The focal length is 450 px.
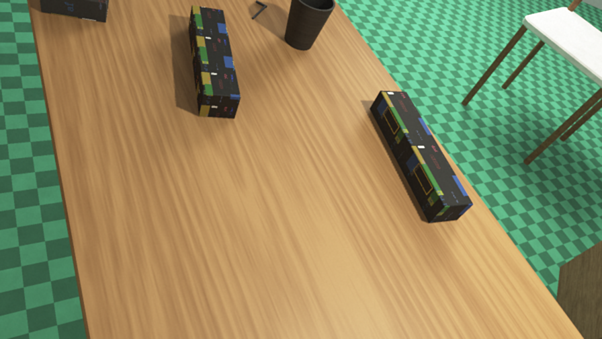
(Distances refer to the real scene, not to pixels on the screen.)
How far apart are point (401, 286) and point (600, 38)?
6.363ft

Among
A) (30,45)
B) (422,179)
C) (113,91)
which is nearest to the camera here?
(113,91)

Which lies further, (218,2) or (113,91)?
(218,2)

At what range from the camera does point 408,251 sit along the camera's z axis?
0.521 m

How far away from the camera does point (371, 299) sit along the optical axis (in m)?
0.465

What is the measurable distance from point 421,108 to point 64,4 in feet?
5.351

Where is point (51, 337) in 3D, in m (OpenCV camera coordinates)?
(-0.539, 0.362, 0.977)

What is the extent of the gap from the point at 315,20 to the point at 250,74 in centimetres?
12.7

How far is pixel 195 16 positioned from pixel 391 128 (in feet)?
1.000

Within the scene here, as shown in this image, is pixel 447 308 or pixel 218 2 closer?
pixel 447 308

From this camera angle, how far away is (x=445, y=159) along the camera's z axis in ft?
1.929

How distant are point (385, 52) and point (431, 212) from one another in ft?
5.770

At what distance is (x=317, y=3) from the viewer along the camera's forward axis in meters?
0.696

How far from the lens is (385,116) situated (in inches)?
24.89

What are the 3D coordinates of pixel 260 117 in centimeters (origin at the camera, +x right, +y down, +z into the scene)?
(-5.2, -6.7, 58.2)

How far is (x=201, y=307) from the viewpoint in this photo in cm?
40.4

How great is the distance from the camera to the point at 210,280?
42.2 cm

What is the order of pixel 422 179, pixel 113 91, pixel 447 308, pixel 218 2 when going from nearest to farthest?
1. pixel 447 308
2. pixel 113 91
3. pixel 422 179
4. pixel 218 2

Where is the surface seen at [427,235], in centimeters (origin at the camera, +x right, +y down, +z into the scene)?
(15.3, 8.0, 54.6)

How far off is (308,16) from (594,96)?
4.909 feet

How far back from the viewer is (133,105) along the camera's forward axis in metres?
0.526

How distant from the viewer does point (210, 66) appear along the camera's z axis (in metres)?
0.554

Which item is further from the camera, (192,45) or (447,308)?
(192,45)
